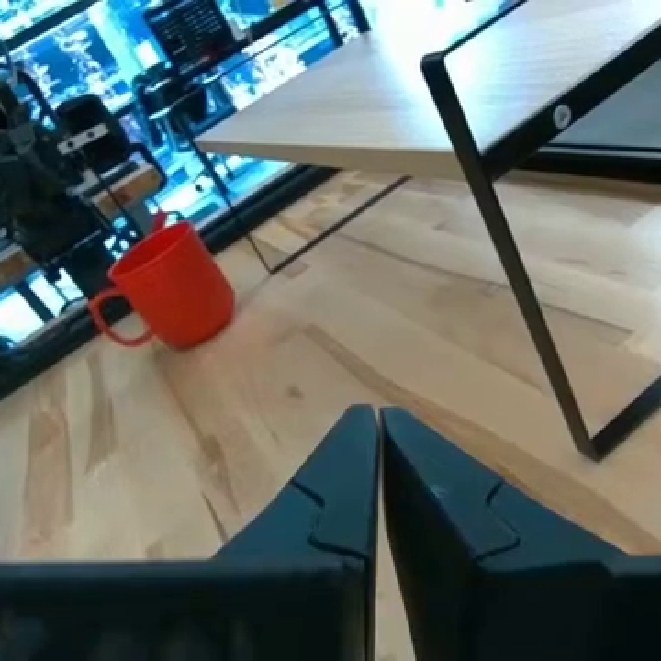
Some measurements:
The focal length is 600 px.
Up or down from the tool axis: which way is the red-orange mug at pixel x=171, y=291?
For pointing at the red-orange mug at pixel x=171, y=291, the required vertical shift in the gripper's own frame is down.
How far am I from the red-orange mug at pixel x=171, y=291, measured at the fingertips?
The gap between the jaw tips and the red-orange mug at pixel x=171, y=291 is about 0.429 m.
